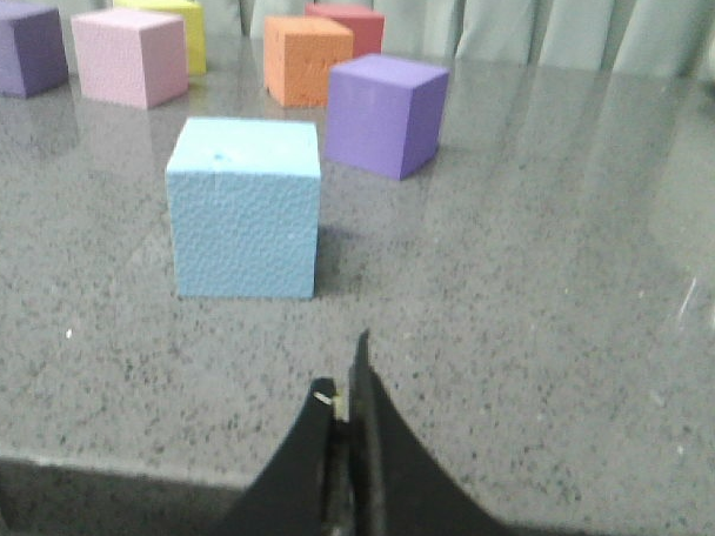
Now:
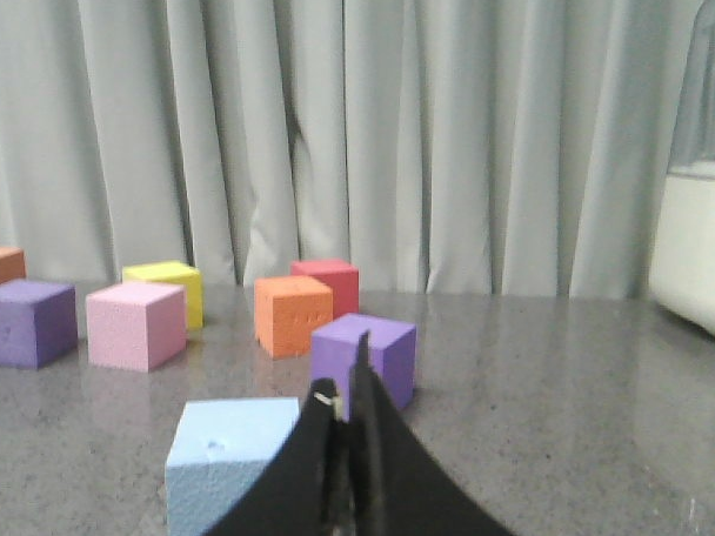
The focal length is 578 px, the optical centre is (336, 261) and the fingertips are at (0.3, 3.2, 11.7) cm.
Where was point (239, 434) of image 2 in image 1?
[248, 151]
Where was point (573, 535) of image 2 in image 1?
[598, 282]
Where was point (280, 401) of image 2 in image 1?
[294, 125]
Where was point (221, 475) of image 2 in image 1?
[229, 187]
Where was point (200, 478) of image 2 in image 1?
[205, 189]
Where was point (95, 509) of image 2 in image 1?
[96, 227]
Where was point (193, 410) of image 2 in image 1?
[195, 125]
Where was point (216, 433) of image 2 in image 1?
[223, 147]
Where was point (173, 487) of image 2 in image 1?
[175, 196]
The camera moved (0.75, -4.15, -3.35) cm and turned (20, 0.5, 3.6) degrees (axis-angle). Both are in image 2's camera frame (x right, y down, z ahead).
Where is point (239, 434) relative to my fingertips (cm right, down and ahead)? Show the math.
Match in image 1: (248, 151)
Lens distortion: small
With the camera's turn undone = (248, 151) rotated by (-20, -0.5, -3.6) degrees = (243, 361)
Parallax in y = 361 − 434 = -73 px
Pixels from centre = 361 − 261 = 100 px
Depth = (focal length × move down − pixels from centre × move ahead) ÷ parallax = (578 × (-4.15) − 100 × (-3.35)) ÷ (-73) = (-2398.7 − (-335)) ÷ (-73) = -2063.7 ÷ (-73) = 28.3 cm
Right of the camera = (x − centre x) × depth ÷ focal length = (239 − 336) × 28.3 ÷ 578 = -4.7 cm
Down from the camera = (y − centre y) × depth ÷ focal length = (434 − 261) × 28.3 ÷ 578 = 8.5 cm
From the fingertips = (right, down, depth) − fingertips = (-4.7, 8.5, 28.3) − (0.3, 3.2, 11.7) = (-5.0, 5.3, 16.6) cm
Between the fingers? no
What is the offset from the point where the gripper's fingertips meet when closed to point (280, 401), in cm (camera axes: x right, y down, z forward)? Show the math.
Match in image 1: (294, 125)
Lens distortion: small
With the camera's turn undone = (294, 125) rotated by (-20, -0.5, -3.6) degrees = (288, 332)
Parallax in y = 332 − 401 = -69 px
Pixels from centre = 332 − 261 = 71 px
Depth = (focal length × move down − pixels from centre × move ahead) ÷ parallax = (578 × (-4.15) − 71 × (-3.35)) ÷ (-69) = (-2398.7 − (-237.85)) ÷ (-69) = -2160.85 ÷ (-69) = 31.3 cm
Right of the camera = (x − centre x) × depth ÷ focal length = (280 − 336) × 31.3 ÷ 578 = -3.0 cm
Down from the camera = (y − centre y) × depth ÷ focal length = (401 − 261) × 31.3 ÷ 578 = 7.6 cm
From the fingertips = (right, down, depth) − fingertips = (-3.0, 7.6, 31.3) − (0.3, 3.2, 11.7) = (-3.3, 4.4, 19.6) cm
Between the fingers? no
